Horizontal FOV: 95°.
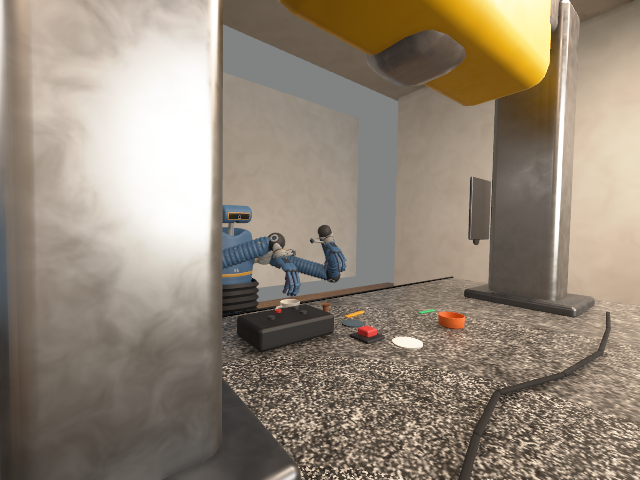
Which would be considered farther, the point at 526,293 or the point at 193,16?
the point at 526,293

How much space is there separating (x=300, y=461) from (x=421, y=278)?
221.69 inches

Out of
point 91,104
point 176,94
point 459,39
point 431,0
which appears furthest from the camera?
point 459,39

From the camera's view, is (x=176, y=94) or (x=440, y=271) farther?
(x=440, y=271)

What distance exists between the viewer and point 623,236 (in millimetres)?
3569

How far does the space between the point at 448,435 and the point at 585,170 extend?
4.734m

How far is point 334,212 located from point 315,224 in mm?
669

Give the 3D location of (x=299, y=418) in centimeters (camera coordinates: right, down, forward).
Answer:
(-4.4, 38.1, 63.1)

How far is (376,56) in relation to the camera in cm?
109.7

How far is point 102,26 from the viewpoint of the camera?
0.356 meters

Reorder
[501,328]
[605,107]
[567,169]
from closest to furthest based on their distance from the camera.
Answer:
1. [501,328]
2. [567,169]
3. [605,107]

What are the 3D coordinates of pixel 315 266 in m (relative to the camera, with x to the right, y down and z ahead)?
(-0.032, 0.189, 2.114)

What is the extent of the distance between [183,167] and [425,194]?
575.6 centimetres

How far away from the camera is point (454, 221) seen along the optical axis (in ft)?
17.146

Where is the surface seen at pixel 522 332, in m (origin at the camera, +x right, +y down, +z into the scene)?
(0.817, 0.373, 1.193)

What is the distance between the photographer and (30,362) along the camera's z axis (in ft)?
1.082

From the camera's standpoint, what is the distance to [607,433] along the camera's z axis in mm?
599

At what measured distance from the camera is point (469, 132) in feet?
16.414

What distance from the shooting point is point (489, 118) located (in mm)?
4750

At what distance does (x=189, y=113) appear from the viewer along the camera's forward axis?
1.375ft

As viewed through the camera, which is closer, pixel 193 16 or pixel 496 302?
pixel 193 16

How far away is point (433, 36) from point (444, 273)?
4.975m

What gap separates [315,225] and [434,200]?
2.760 metres
